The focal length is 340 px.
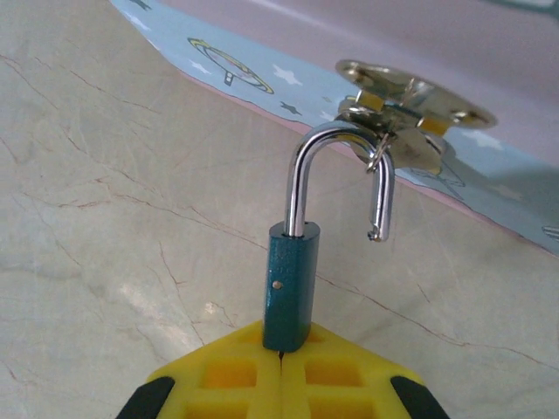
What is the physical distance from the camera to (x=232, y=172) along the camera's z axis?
4.71 inches

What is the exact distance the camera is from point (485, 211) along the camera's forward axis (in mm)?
92

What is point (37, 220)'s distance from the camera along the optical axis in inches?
5.25

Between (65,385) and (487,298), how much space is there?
149mm

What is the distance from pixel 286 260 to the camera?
0.07 metres

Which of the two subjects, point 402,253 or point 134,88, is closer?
point 402,253

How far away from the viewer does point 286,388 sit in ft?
0.20

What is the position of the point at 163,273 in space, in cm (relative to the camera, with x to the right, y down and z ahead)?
(-4.0, 2.3, 12.2)

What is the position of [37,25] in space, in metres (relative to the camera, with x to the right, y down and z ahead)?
(-0.097, -0.076, 0.139)

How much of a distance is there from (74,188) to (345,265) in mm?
105

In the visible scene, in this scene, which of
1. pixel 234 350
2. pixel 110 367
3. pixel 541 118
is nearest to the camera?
pixel 541 118

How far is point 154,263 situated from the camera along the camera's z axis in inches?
4.85

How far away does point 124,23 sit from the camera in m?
0.13

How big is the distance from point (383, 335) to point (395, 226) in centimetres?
3.5

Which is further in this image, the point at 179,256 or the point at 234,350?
the point at 179,256

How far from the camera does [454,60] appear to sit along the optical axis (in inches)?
1.47

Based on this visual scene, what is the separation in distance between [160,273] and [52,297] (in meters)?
0.05

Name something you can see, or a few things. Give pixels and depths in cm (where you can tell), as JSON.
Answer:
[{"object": "key", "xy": [430, 128], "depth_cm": 5.5}, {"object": "round metal plate", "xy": [410, 92], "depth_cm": 4.7}, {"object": "padlock", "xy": [293, 279], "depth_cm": 6.9}, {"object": "small wire ring", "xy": [381, 154]}, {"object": "shackle", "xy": [336, 148]}]
